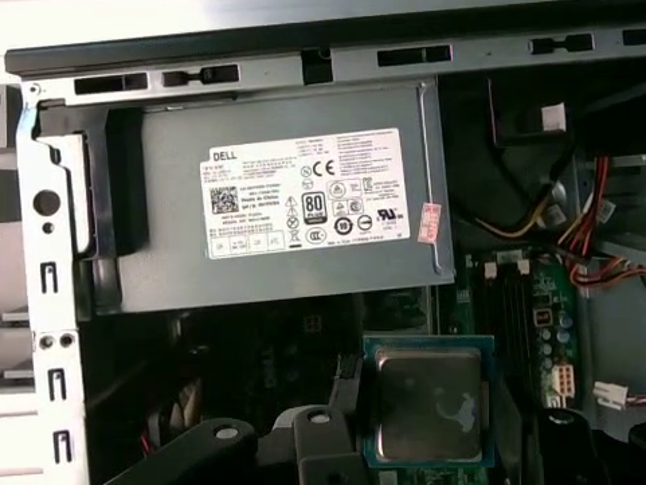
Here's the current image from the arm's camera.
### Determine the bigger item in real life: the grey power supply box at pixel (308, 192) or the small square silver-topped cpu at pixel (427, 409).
The grey power supply box.

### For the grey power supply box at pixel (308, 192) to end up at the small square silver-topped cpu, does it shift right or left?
Right.

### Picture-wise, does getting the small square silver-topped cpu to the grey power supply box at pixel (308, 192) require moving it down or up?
Up.

